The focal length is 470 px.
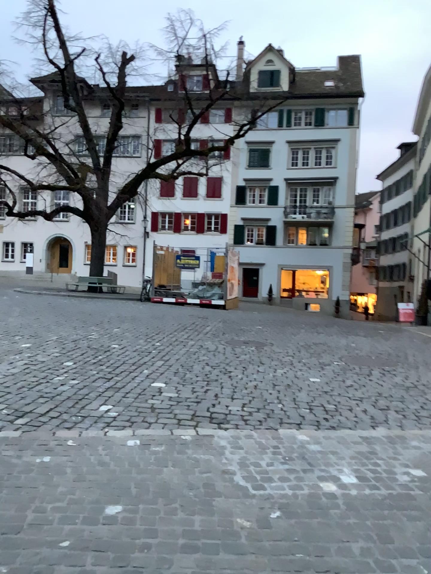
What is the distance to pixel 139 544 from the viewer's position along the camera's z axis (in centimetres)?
227

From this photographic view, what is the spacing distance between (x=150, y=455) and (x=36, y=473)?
2.53 ft

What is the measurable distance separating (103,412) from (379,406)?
2758mm

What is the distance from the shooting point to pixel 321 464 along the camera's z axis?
11.1 feet

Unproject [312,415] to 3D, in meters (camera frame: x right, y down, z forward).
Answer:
(0.93, 1.28, 4.52)

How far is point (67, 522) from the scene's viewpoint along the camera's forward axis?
240 cm

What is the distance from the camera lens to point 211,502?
2.69 m

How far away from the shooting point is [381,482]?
3.14 meters

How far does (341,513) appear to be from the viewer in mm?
2686

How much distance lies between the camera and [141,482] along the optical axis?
2.91 m

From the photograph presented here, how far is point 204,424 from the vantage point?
4176mm

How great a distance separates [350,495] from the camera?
291cm

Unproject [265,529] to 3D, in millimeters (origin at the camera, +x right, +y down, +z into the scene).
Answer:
(262, 1297, 2465)

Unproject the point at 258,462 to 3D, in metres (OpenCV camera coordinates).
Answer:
(0.31, 1.28, 3.35)
